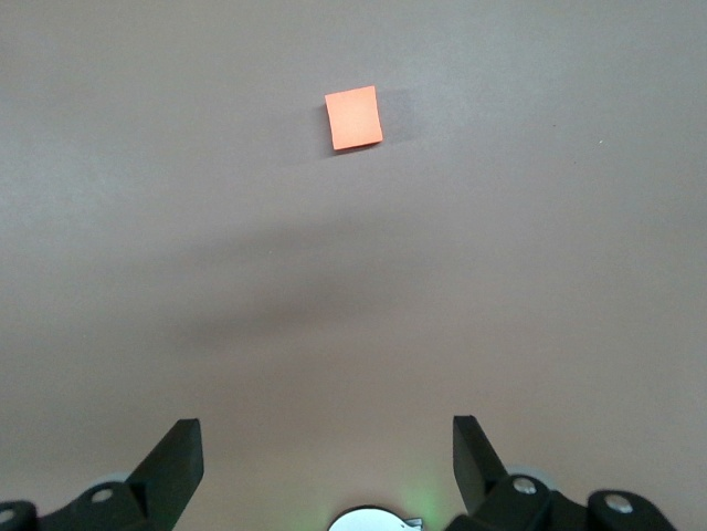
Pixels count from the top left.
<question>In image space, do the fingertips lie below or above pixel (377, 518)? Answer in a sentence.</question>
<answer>The fingertips appear above pixel (377, 518) in the camera image.</answer>
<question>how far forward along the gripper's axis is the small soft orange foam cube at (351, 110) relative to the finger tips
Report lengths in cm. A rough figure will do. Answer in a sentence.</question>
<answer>Ignoring sideways offset, the small soft orange foam cube at (351, 110) is ahead of the fingertips along the gripper's pointing direction by 37 cm.</answer>
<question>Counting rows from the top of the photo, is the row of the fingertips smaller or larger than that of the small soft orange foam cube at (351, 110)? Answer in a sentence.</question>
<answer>The row number is larger for the fingertips.</answer>
